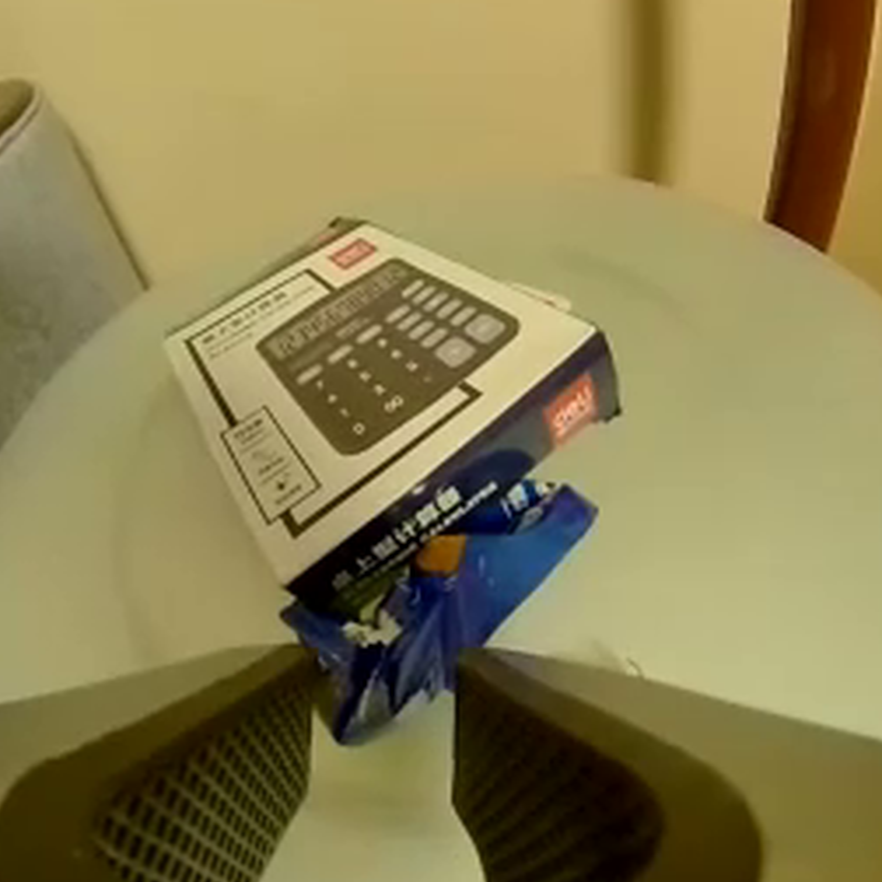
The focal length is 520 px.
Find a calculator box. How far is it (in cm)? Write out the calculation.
Position in the image: (369, 390)
Edge pixels: (228, 485), (522, 289)
Span in pixels = sqrt((522 - 228)^2 + (485 - 289)^2) = 353 px
True span ≈ 12.4 cm
Distance from the camera = focal length * true span / span in pixels = 520 * 12.4 / 353 = 18.3 cm
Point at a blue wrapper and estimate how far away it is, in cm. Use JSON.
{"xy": [393, 649], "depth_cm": 13.3}
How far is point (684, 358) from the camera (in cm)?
21.9
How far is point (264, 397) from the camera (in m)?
0.20
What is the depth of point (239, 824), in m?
0.07
